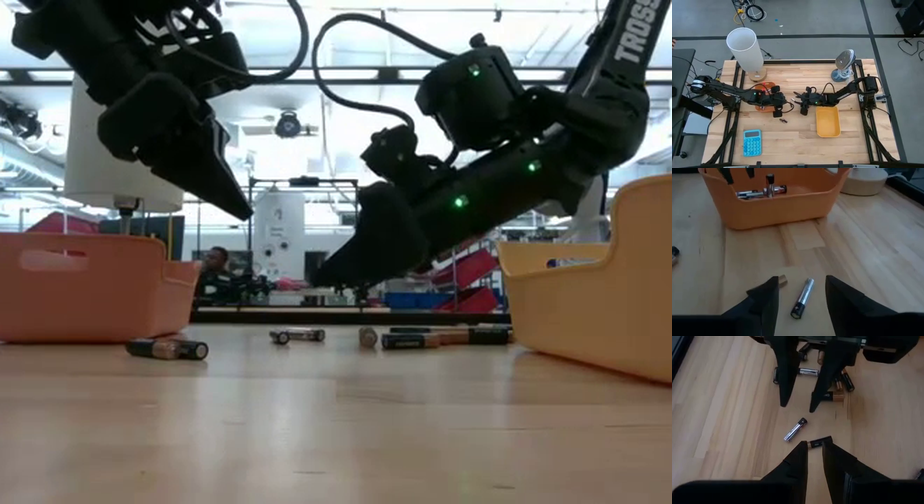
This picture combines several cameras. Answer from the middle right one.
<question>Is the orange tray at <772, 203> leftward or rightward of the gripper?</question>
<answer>left</answer>
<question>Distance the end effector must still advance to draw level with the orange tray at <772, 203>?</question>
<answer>4.6 in</answer>
